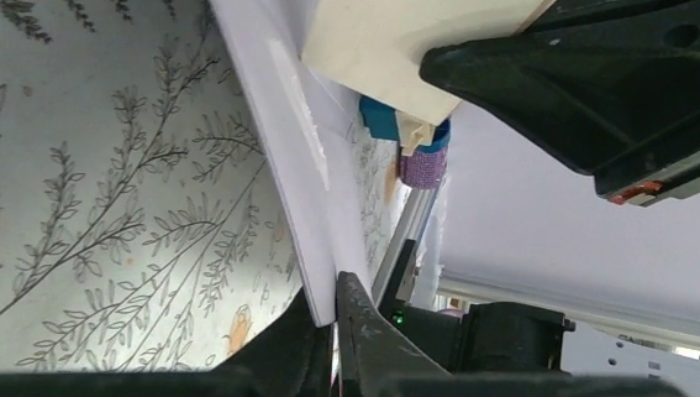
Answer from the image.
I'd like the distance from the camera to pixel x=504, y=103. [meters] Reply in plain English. That's 0.194m.
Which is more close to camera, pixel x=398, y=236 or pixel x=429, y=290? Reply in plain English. Pixel x=398, y=236 is nearer.
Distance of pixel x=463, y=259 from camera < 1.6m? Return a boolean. true
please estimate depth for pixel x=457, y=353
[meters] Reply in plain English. That's 0.438m.
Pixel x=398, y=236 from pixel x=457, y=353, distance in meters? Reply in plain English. About 0.120m.
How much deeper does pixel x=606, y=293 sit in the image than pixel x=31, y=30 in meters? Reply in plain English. It's 0.681m deeper.
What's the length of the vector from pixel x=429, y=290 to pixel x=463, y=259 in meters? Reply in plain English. Best guess: 0.116m.
